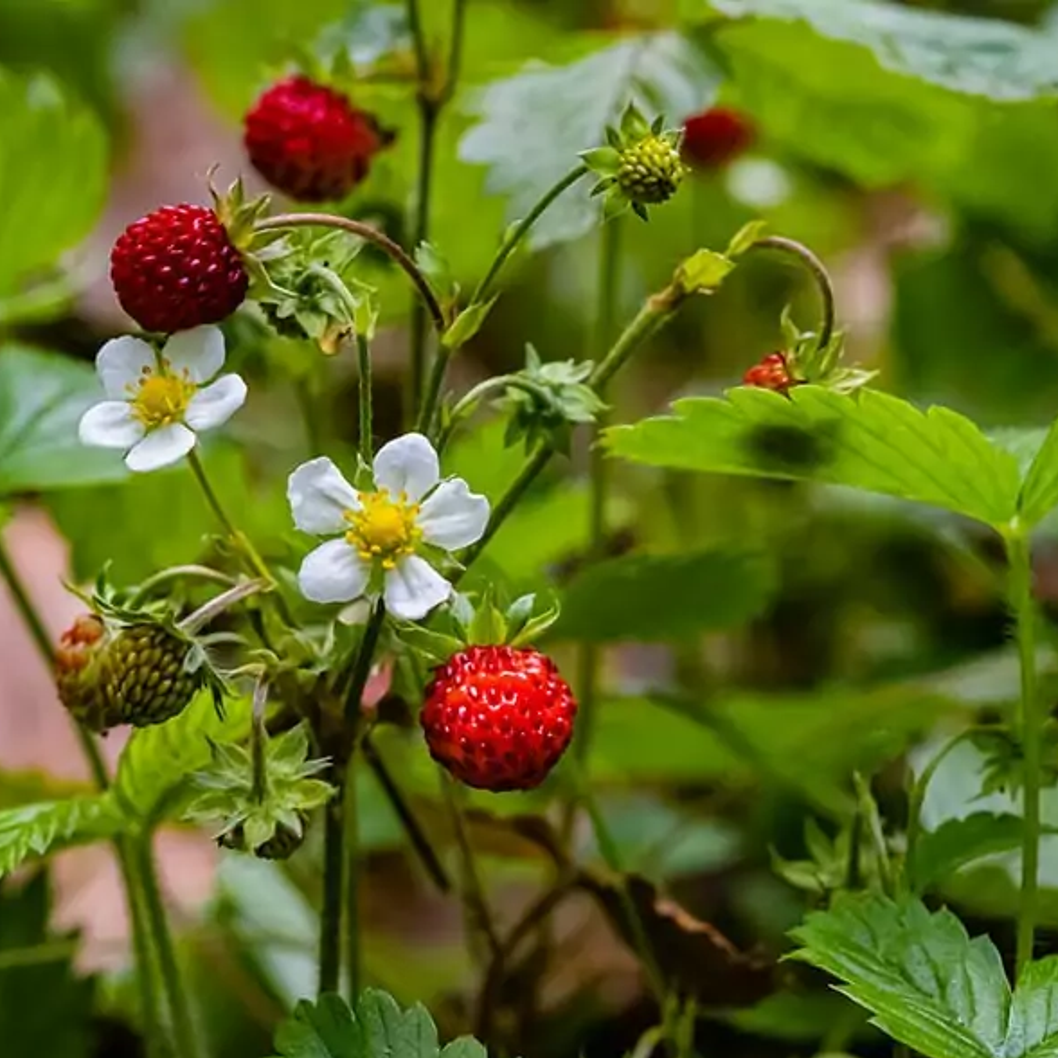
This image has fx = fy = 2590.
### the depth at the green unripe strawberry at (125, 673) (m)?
0.204 meters

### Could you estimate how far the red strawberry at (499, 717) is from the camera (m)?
0.197 meters

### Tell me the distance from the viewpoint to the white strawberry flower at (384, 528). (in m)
0.201 meters

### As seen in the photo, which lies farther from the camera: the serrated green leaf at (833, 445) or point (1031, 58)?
Point (1031, 58)

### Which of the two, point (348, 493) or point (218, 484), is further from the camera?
Point (218, 484)

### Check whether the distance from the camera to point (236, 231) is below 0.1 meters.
No

